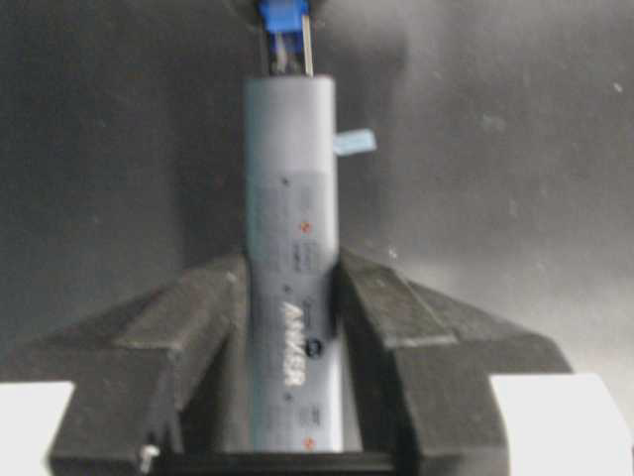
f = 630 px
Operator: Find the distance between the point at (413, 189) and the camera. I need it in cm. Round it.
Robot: 24 cm.
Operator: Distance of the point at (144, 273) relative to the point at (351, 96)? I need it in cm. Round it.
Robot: 10 cm.
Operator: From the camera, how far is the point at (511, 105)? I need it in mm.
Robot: 237 mm.
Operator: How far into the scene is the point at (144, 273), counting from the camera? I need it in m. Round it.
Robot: 0.24 m.
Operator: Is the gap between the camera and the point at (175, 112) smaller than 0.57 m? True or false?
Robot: True.
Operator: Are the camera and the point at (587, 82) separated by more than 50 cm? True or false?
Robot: False.
